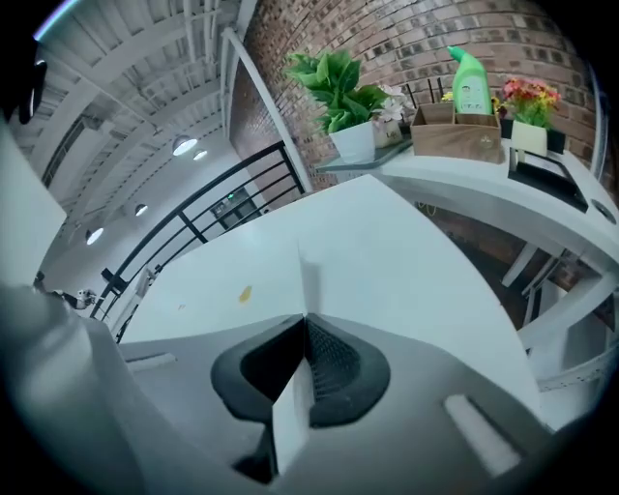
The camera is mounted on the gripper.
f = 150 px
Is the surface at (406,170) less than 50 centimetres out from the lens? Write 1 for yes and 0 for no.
1
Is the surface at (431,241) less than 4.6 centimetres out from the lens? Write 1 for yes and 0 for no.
0
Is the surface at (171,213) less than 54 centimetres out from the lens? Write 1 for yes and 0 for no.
0
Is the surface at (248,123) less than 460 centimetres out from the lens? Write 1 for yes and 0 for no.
1
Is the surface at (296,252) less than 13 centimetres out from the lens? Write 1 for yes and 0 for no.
0
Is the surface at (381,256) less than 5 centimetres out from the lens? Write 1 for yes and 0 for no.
0
